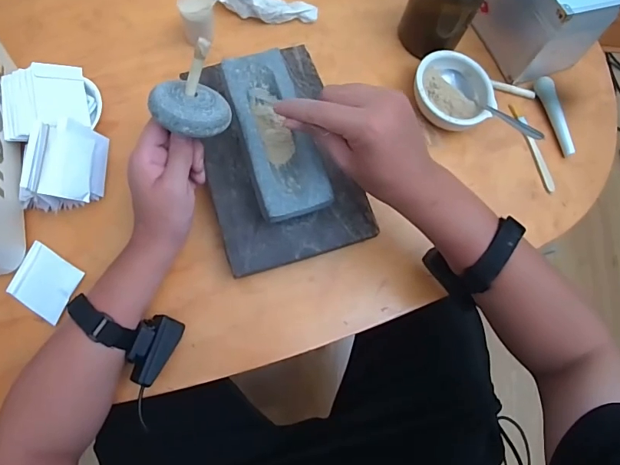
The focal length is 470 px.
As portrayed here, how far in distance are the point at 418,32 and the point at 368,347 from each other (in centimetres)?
41.3

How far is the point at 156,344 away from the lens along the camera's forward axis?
39.5 cm

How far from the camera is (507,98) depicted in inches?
21.95

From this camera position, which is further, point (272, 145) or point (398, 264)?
point (398, 264)

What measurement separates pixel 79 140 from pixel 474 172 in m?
0.434

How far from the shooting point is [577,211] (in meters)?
0.526

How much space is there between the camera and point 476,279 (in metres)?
0.394

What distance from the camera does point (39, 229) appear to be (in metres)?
0.440

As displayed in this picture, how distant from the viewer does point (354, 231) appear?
1.475ft

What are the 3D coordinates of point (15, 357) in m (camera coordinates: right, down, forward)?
(-0.294, 0.143, 0.408)

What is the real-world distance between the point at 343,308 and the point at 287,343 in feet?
0.212

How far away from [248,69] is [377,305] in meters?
0.267

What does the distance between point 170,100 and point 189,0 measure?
191 millimetres

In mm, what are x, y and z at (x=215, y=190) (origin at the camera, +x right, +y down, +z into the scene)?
(-91, -40, 444)

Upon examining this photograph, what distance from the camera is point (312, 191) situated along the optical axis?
1.324ft

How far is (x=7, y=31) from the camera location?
506mm

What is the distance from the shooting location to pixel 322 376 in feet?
3.382

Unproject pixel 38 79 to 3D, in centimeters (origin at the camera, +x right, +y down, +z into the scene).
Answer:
(-28.2, -15.6, 41.4)

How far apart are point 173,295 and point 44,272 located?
0.137 m
